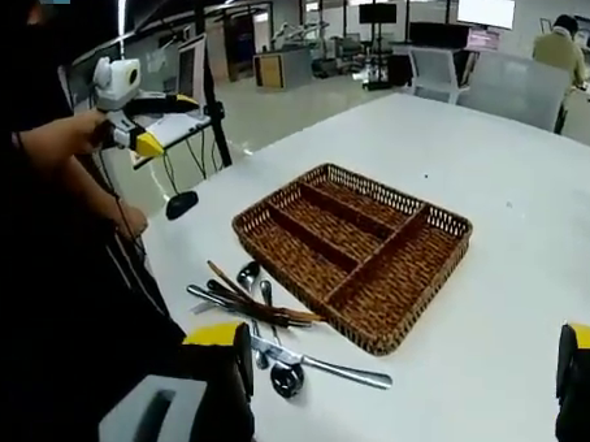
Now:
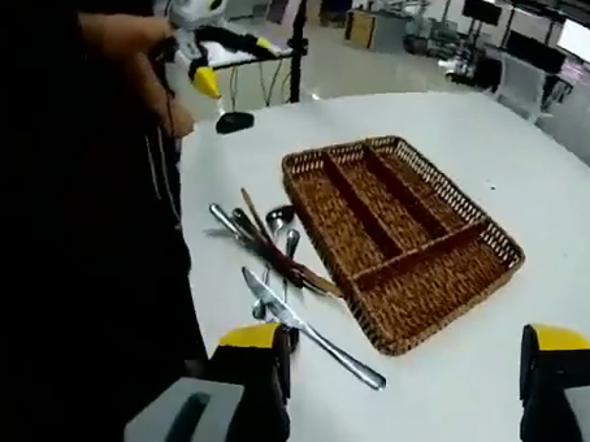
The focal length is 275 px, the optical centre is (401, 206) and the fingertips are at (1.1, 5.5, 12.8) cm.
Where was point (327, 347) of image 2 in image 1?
[329, 368]
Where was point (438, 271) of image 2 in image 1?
[399, 267]
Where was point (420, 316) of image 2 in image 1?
[397, 311]
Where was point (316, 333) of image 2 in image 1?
[315, 360]
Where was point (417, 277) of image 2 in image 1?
[383, 280]
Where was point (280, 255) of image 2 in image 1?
[260, 306]
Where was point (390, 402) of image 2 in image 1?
[397, 394]
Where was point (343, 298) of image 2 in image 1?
[325, 321]
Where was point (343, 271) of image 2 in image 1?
[315, 297]
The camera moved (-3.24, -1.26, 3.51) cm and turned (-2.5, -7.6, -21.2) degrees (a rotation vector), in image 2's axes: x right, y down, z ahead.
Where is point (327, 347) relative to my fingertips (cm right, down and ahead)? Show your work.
In image 1: (329, 368)
Lens distortion: too large to triangulate
Estimated depth ≈ 28.1 cm
Right of the camera ≈ -8.5 cm
Down from the camera ≈ 16.4 cm
Offset = (right, down, depth) - fingertips = (-8.5, 16.4, 28.1) - (1.1, 5.5, 12.8) = (-9.6, 10.9, 15.3) cm
Is that point where the fingertips would close? no
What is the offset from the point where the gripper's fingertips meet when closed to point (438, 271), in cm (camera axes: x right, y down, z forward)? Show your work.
In image 1: (399, 267)
Lens distortion: too large to triangulate
Estimated depth ≈ 38.7 cm
Right of the camera ≈ 5.4 cm
Down from the camera ≈ 9.4 cm
Offset = (right, down, depth) - fingertips = (5.4, 9.4, 38.7) - (1.1, 5.5, 12.8) = (4.3, 3.9, 25.9) cm
Is that point where the fingertips would close? no
